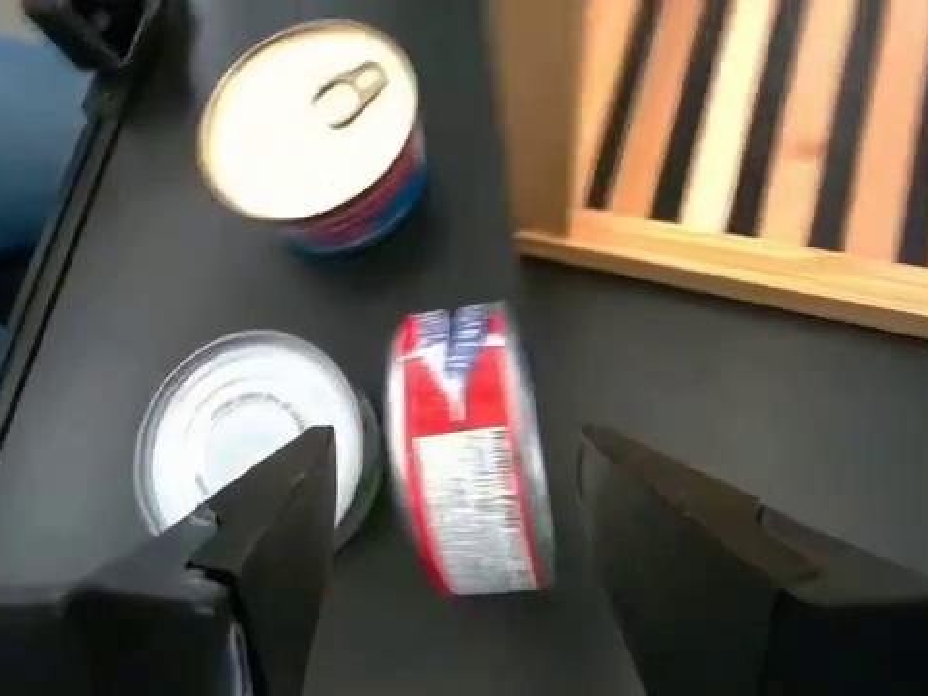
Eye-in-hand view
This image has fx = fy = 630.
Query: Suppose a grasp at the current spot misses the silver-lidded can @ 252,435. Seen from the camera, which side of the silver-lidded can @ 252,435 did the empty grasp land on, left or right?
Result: right
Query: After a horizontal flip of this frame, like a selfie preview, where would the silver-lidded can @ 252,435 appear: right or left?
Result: right
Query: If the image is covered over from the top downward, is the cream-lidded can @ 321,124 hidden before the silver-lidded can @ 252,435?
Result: yes
